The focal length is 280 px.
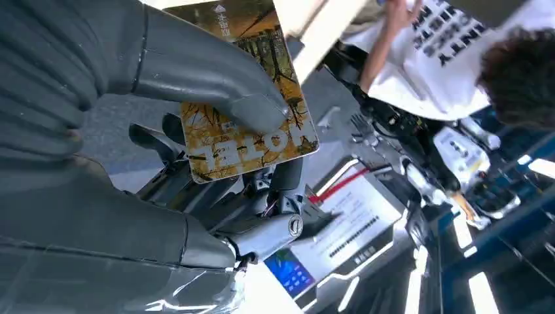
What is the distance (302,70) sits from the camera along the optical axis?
24.85 inches

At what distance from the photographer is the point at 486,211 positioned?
5.953 ft

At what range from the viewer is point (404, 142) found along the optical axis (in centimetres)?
196.2

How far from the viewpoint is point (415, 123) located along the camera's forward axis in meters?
1.95

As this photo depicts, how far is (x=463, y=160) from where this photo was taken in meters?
1.75

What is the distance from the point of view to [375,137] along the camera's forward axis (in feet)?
6.74

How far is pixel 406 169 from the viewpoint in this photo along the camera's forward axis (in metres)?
1.86

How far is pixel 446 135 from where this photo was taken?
1814mm

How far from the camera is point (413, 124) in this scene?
1.96 meters
